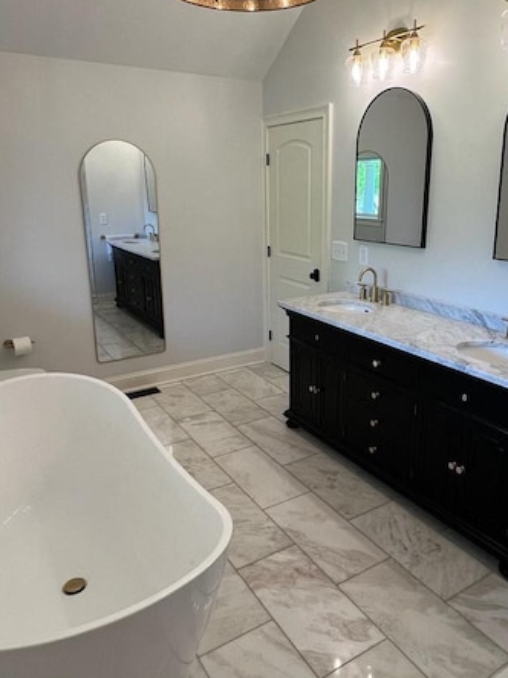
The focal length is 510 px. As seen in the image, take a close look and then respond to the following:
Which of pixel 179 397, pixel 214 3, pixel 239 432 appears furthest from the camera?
pixel 179 397

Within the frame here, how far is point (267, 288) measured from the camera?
453 centimetres

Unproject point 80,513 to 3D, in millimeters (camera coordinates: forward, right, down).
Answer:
(2431, -777, 788)

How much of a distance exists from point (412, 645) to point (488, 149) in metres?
2.21

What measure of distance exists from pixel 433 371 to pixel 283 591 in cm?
113

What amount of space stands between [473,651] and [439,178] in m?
2.20

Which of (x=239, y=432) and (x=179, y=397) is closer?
(x=239, y=432)

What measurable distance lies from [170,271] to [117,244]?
18.2 inches

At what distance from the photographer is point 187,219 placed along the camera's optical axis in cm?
414

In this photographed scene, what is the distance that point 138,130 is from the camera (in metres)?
3.82

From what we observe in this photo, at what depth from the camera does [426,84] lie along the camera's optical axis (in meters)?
2.70

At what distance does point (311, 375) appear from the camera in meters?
3.16

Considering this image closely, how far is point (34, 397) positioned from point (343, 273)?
2072mm

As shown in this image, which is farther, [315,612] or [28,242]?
[28,242]

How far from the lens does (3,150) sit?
3452mm

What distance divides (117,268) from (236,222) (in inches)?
41.5

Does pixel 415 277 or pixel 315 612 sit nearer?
pixel 315 612

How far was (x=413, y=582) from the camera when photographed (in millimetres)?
2102

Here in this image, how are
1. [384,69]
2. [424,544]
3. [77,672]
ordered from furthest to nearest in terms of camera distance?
[384,69], [424,544], [77,672]

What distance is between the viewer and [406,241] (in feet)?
9.76

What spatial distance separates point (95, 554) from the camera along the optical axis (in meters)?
2.18

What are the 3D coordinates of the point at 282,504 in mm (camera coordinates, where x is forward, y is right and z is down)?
(2648, 158, 838)

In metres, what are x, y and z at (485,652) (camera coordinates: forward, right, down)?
(1.77, 0.82, 1.09)
